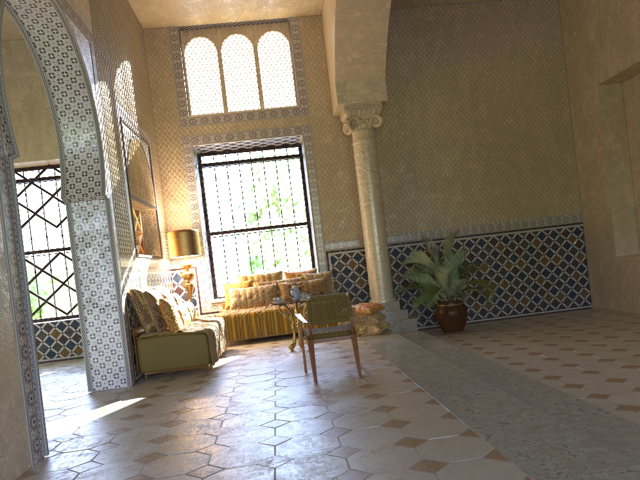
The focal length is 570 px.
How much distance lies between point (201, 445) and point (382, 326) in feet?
23.7

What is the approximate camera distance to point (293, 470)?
4.57 metres

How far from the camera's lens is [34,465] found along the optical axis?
5.51m

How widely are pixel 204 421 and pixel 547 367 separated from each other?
5431 mm

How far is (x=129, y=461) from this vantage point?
5.28 meters

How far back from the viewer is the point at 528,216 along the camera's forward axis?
15.1 metres

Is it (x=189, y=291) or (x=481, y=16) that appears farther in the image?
(x=481, y=16)

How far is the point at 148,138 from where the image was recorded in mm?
13413

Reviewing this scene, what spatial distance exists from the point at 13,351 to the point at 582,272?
1387 cm

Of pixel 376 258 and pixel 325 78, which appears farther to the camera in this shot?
pixel 325 78

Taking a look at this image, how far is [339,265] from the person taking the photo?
1460 centimetres

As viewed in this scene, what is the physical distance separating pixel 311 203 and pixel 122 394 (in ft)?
24.3

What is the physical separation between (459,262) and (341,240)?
3.09 meters

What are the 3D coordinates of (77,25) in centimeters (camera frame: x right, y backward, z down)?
(-373, -893, -329)

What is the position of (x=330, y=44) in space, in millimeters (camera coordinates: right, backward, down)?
(258, -13682, -4603)

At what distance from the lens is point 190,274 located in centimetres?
1340

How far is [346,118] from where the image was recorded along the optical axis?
14.0 meters

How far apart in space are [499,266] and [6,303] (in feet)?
40.2

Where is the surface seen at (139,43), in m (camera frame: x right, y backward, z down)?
(-4.28, -13.77, -4.64)

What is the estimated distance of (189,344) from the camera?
9677 mm

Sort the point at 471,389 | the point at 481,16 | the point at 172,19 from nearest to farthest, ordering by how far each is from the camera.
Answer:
the point at 471,389, the point at 172,19, the point at 481,16

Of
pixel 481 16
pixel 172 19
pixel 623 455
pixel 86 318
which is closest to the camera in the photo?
pixel 623 455

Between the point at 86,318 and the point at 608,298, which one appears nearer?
the point at 86,318
